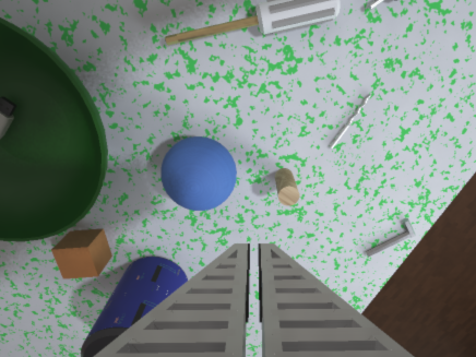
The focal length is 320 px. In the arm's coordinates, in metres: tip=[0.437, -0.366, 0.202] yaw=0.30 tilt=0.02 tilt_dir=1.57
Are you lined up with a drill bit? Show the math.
Drill bit: pixel (348, 122)
Where the gripper would land: (253, 121)
Gap right in the image ≈ 0.091 m
Gap up in the image ≈ 0.000 m
Image right, in the arm's axes = (cos(yaw), sin(yaw)) = (cos(0.30), sin(0.30)) = (0.955, 0.296)
Image up, in the arm's axes = (-sin(yaw), cos(yaw)) = (-0.296, 0.955)
Move = gap right × image right + gap up × image up = 0.091 × (0.955, 0.296) + 0.000 × (-0.296, 0.955) = (0.087, 0.027) m
New position = tip + move = (0.437, -0.366) + (0.087, 0.027) = (0.524, -0.339) m
Distance to move = √(0.087² + 0.027²) = 0.091 m
Lined up (within 0.02 m)? 0.091 ≥ 0.02, so no
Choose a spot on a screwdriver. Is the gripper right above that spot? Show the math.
Screwdriver: pixel (276, 15)
Where the gripper would land: (253, 121)
Gap right in the image ≈ 0.018 m
Gap up in the image ≈ 0.085 m
Image right, in the arm's axes = (cos(yaw), sin(yaw)) = (cos(0.30), sin(0.30)) = (0.955, 0.296)
Image up, in the arm's axes = (-sin(yaw), cos(yaw)) = (-0.296, 0.955)
Move = gap right × image right + gap up × image up = 0.018 × (0.955, 0.296) + 0.085 × (-0.296, 0.955) = (-0.008, 0.087) m
New position = tip + move = (0.437, -0.366) + (-0.008, 0.087) = (0.429, -0.279) m
Distance to move = √((-0.008)² + 0.087²) = 0.087 m
Lined up (within 0.02 m)? 0.087 ≥ 0.02, so no
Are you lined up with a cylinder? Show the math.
Cylinder: pixel (286, 187)
Where the gripper would land: (253, 121)
Gap right in the image ≈ 0.029 m
Gap up in the image ≈ -0.047 m
Image right, in the arm's axes = (cos(yaw), sin(yaw)) = (cos(0.30), sin(0.30)) = (0.955, 0.296)
Image up, in the arm's axes = (-sin(yaw), cos(yaw)) = (-0.296, 0.955)
Move = gap right × image right + gap up × image up = 0.029 × (0.955, 0.296) + (-0.047) × (-0.296, 0.955) = (0.042, -0.036) m
New position = tip + move = (0.437, -0.366) + (0.042, -0.036) = (0.479, -0.402) m
Distance to move = √(0.042² + (-0.036)²) = 0.055 m
Lined up (within 0.02 m)? 0.055 ≥ 0.02, so no
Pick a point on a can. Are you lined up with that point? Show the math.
Can: pixel (133, 300)
Where the gripper would land: (253, 121)
Gap right in the image ≈ -0.110 m
Gap up in the image ≈ -0.149 m
Image right, in the arm's axes = (cos(yaw), sin(yaw)) = (cos(0.30), sin(0.30)) = (0.955, 0.296)
Image up, in the arm's axes = (-sin(yaw), cos(yaw)) = (-0.296, 0.955)
Move = gap right × image right + gap up × image up = -0.110 × (0.955, 0.296) + (-0.149) × (-0.296, 0.955) = (-0.061, -0.175) m
New position = tip + move = (0.437, -0.366) + (-0.061, -0.175) = (0.376, -0.541) m
Distance to move = √((-0.061)² + (-0.175)²) = 0.185 m
Lined up (within 0.02 m)? 0.185 ≥ 0.02, so no
